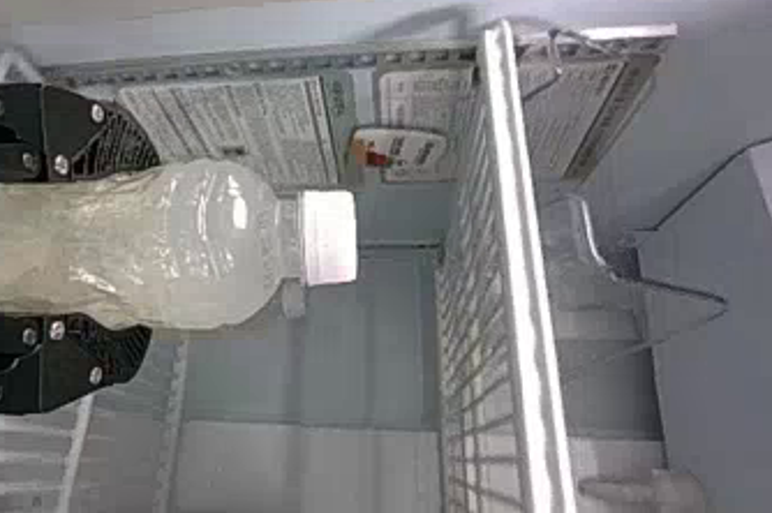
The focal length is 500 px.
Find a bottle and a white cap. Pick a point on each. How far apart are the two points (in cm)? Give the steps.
Bottle: pixel (167, 246), depth ≈ 14.3 cm
White cap: pixel (329, 218), depth ≈ 16.1 cm
Offset across the image ≈ 4.7 cm
Depth offset = 16.1 - 14.3 = 1.8 cm
Straight-line distance = √(offset across the image² + depth offset²) = √(4.7² + 1.8²) = 5.0 cm
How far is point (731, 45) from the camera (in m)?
0.275
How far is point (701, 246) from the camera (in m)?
0.404
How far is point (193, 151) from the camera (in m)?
0.404
